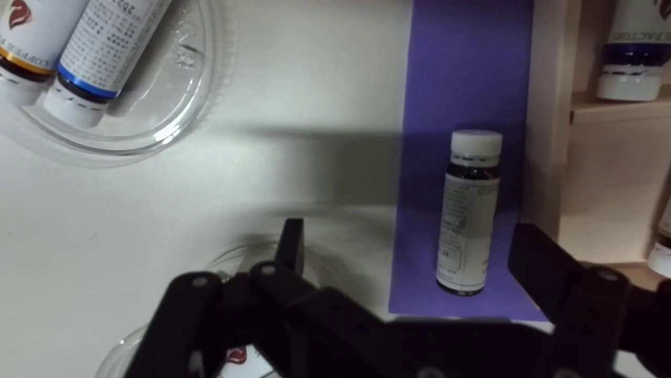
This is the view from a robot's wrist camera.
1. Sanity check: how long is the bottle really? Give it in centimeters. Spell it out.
eight centimetres
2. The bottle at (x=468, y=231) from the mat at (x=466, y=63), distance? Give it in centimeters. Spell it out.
eight centimetres
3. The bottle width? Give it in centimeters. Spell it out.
two centimetres
